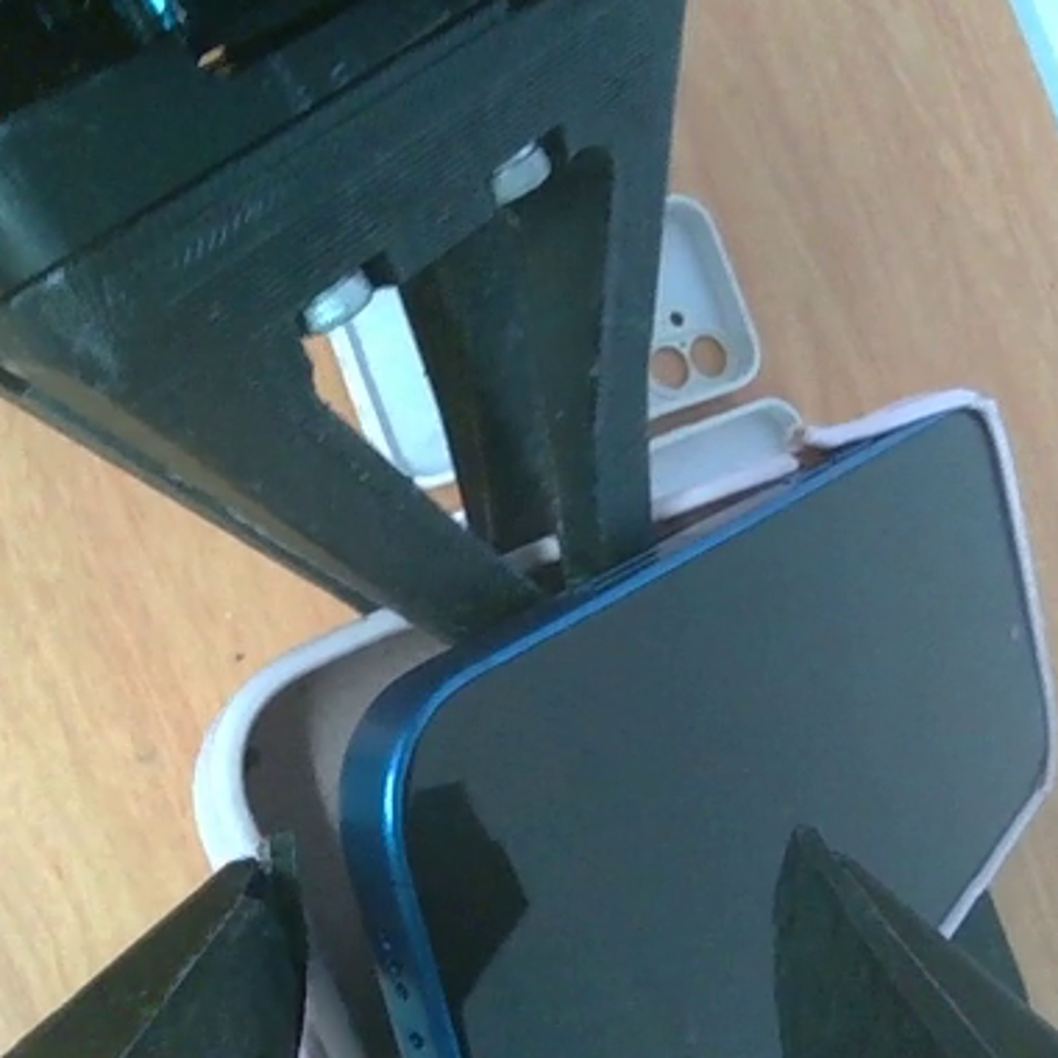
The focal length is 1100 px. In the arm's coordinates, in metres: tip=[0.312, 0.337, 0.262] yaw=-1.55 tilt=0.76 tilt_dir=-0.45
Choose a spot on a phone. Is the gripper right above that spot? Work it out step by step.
Phone: at (577, 792)
Going straight down, the gripper lands at: (524, 910)
Error right in the picture ~ 0.006 m
Error up in the picture ~ 0.011 m
Picture right, in the arm's axes = (cos(yaw), sin(yaw)) = (cos(-1.55), sin(-1.55)) = (0.021, -1.000)
Picture up, in the arm's axes = (-sin(yaw), cos(yaw)) = (1.000, 0.021)
Move = error right * picture right + error up * picture up = 0.006 * (0.021, -1.000) + 0.011 * (1.000, 0.021) = (0.011, -0.006) m
Goal = tip + move = (0.312, 0.337) + (0.011, -0.006) = (0.323, 0.331) m
Distance to move = sqrt(0.011**2 + (-0.006)**2) = 0.013 m
Lined up (within 0.02 m)? 0.013 < 0.02, so yes
